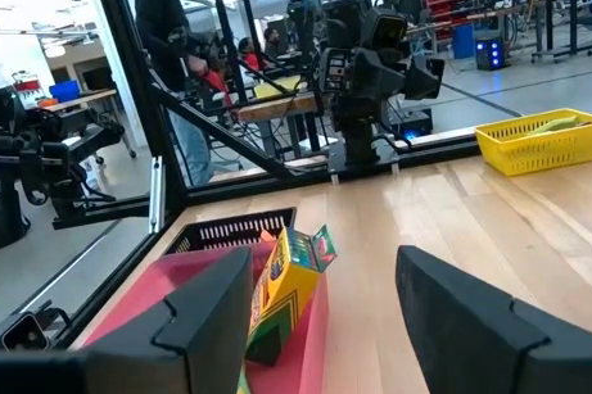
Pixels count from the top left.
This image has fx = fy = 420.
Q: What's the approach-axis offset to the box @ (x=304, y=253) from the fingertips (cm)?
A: Still 20.9 centimeters.
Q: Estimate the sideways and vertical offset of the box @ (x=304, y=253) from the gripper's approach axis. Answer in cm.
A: It's 0.1 centimeters to the right and 11.1 centimeters down.
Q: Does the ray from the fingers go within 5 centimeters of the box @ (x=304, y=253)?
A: No
